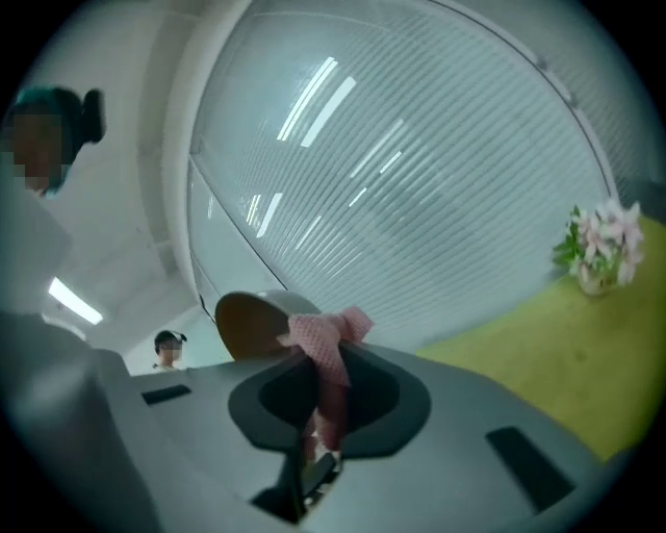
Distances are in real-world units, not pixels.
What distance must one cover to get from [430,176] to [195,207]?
1377 mm

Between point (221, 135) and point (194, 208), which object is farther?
point (194, 208)

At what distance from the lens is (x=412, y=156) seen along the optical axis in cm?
28.0

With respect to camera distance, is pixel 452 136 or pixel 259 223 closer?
pixel 452 136

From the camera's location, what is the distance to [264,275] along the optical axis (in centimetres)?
71.2

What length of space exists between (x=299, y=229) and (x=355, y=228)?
0.649 feet

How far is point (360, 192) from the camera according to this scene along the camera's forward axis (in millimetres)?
368

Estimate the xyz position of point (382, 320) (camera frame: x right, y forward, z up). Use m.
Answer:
(0.164, 0.503, -0.190)

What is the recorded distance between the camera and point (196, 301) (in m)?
2.29

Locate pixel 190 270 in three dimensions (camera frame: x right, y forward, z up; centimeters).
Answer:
(-178.6, 156.4, -7.6)

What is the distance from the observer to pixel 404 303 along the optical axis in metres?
0.44

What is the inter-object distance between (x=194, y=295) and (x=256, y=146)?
2919 mm

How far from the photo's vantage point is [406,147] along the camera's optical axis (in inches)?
10.90

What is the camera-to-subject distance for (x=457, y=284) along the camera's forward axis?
341 millimetres

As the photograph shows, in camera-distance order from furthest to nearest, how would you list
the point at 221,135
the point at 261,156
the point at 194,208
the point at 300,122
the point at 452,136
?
the point at 194,208, the point at 221,135, the point at 261,156, the point at 300,122, the point at 452,136

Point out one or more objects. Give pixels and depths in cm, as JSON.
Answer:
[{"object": "pink checked cloth", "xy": [325, 349], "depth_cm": 9.3}]

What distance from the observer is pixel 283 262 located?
61.8 cm

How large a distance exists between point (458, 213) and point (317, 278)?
1.510 feet
